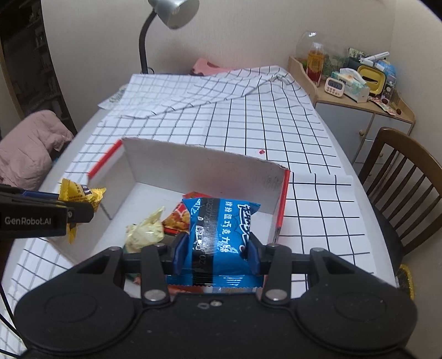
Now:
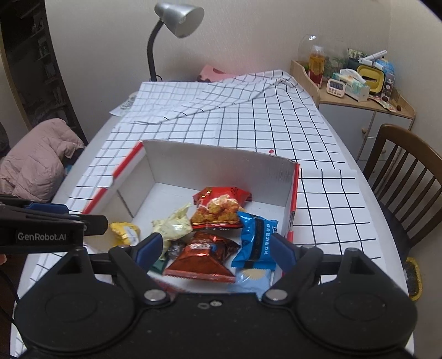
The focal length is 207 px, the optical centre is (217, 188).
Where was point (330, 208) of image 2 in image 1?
[322, 217]
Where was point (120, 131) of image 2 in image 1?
[106, 125]
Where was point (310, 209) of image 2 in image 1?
[300, 218]
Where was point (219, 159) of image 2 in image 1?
[201, 160]
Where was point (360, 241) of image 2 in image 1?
[353, 254]
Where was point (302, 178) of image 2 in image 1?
[294, 183]
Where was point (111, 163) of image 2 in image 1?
[93, 160]
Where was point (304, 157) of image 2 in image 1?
[297, 159]
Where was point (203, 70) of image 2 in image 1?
[197, 63]
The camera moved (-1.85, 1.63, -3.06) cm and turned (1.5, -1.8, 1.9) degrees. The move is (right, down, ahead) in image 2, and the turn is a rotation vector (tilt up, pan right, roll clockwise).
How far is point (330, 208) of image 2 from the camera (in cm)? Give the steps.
Same point in image 1: (322, 217)
Lens distortion: too large to triangulate
Depth ≈ 36.0 cm
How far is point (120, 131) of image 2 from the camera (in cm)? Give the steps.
Same point in image 1: (106, 125)
Lens distortion: too large to triangulate
Depth ≈ 60.4 cm
